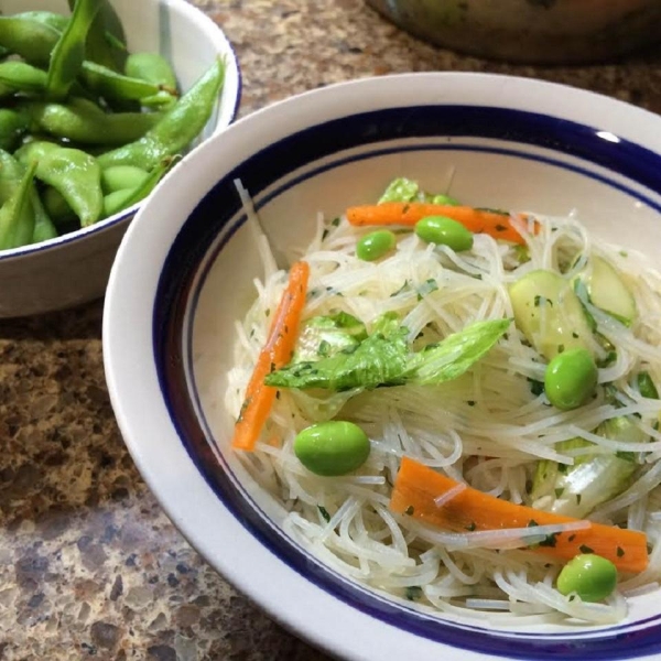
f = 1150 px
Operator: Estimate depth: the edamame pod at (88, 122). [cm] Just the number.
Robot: 32.1
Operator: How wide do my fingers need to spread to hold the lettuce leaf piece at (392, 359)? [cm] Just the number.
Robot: 1.5
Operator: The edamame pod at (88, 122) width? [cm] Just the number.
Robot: 1.1
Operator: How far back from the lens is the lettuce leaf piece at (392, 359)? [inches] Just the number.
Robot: 9.6
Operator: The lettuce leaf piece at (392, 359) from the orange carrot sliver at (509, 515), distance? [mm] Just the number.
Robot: 41
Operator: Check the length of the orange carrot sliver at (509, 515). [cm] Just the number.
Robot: 5.5
